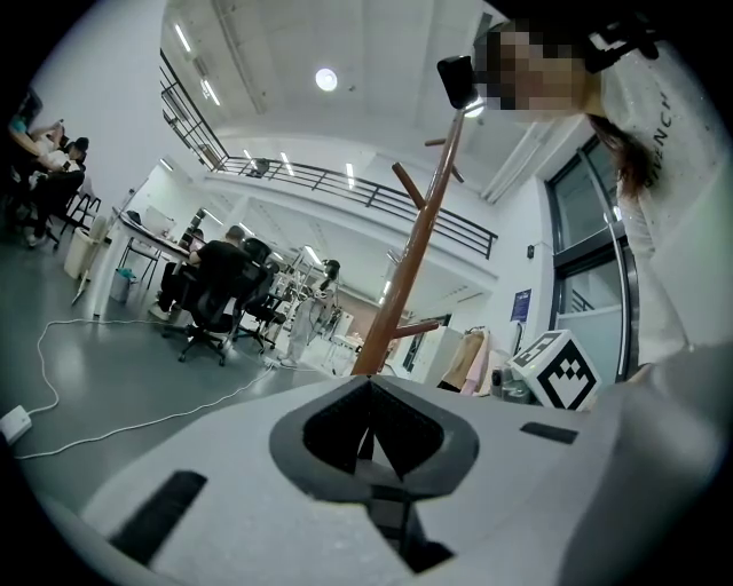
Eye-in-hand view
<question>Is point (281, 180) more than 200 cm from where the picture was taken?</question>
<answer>Yep</answer>
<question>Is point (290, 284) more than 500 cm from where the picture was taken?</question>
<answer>Nope</answer>
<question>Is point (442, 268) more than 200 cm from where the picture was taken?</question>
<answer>Yep</answer>
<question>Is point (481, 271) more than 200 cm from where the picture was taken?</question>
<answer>Yep</answer>
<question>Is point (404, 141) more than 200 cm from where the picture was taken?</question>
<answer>Yep</answer>
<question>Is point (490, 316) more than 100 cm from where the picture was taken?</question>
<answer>Yep</answer>
